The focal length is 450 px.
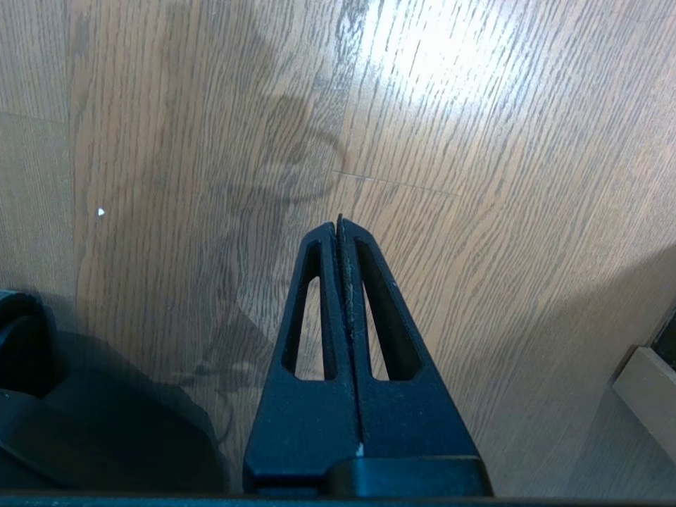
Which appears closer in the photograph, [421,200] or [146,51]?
[146,51]

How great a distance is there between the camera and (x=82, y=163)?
421mm

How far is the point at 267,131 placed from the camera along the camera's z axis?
1.364 feet

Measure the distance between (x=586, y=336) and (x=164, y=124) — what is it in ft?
1.623

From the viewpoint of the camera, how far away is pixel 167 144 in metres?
0.416

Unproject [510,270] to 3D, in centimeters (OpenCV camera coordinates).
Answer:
(17.5, 1.8, 48.3)

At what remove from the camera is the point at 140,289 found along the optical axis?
18.80 inches

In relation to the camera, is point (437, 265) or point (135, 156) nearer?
point (135, 156)

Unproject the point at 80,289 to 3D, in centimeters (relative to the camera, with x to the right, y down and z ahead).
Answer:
(-28.9, 4.0, 47.6)

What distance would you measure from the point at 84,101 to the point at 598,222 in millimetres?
508

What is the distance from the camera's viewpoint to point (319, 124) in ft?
1.363

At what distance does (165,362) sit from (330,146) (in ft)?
1.040

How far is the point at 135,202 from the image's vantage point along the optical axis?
17.23 inches

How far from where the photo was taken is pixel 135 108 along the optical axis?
402 millimetres

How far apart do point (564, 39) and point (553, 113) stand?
0.199 ft

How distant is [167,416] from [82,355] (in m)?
0.130

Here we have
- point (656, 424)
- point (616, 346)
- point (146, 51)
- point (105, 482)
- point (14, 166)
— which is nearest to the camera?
point (105, 482)

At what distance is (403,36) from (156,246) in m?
0.312

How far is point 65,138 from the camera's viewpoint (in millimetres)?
410

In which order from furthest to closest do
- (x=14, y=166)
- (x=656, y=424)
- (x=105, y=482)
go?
(x=656, y=424) → (x=14, y=166) → (x=105, y=482)

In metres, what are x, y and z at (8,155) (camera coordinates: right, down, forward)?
(-0.328, -0.098, 0.414)

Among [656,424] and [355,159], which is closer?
[355,159]

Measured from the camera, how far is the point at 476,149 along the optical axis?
0.431 metres
